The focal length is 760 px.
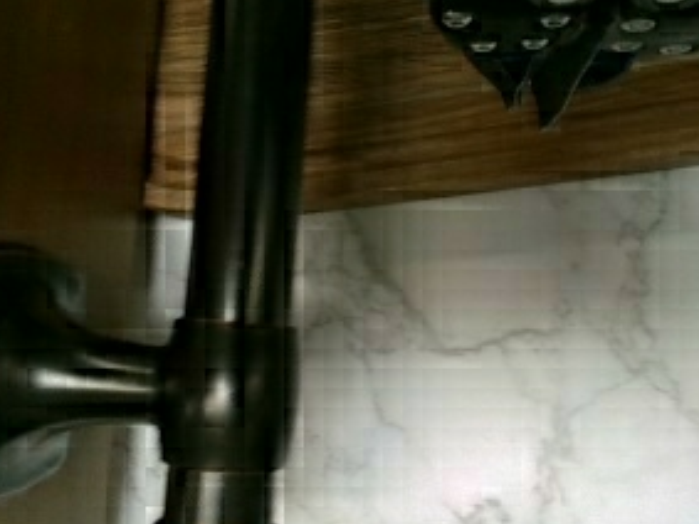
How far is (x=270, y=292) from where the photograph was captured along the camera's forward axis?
0.499 feet

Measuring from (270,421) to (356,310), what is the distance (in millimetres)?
86

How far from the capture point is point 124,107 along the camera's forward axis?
0.212 meters

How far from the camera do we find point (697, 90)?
20.8cm

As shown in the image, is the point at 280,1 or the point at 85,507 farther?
the point at 85,507

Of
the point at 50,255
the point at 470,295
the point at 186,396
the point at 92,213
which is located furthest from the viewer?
the point at 470,295

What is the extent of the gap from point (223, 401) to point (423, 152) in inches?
4.05

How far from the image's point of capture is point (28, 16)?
0.167 metres

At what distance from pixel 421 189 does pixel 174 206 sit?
74mm

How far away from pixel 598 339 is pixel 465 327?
3.9cm

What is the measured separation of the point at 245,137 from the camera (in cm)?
15.3

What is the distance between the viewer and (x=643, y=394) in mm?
216

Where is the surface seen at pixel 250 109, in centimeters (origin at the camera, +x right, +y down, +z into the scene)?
(-2.0, -3.1, 15.4)

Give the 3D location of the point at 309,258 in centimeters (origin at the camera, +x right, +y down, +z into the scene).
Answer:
(-1.2, -0.1, 23.6)

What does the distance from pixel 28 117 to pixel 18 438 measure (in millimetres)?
68

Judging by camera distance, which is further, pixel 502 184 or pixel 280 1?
pixel 502 184

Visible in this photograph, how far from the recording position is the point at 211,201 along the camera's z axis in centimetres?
15.3

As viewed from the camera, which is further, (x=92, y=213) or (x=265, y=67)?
(x=92, y=213)

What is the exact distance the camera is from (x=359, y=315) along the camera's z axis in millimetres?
232

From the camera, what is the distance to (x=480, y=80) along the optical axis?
0.217 metres

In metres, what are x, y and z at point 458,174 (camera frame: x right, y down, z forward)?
(0.031, -0.025, 0.216)

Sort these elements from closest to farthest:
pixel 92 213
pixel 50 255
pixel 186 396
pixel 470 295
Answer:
pixel 186 396 → pixel 50 255 → pixel 92 213 → pixel 470 295

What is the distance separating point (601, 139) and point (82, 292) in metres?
0.143
